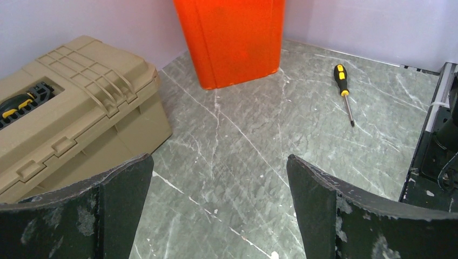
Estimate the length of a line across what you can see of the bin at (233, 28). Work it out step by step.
Real size ≈ 23.9 cm
Edges: (187, 44), (281, 44)
Apparent size = 281 - 187 = 94 px
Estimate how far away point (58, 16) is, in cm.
50.0
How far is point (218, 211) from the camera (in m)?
0.429
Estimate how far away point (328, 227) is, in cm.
8.8
